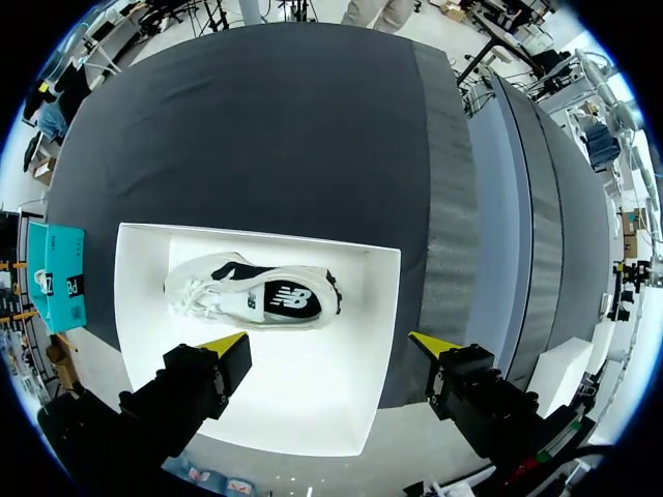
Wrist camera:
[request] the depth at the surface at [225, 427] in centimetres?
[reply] It's roughly 24.5 cm from the lens.
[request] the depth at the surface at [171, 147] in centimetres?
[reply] It's roughly 33.9 cm from the lens.
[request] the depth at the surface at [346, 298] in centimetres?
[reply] It's roughly 35.7 cm from the lens.
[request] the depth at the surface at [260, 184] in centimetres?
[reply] It's roughly 35.3 cm from the lens.
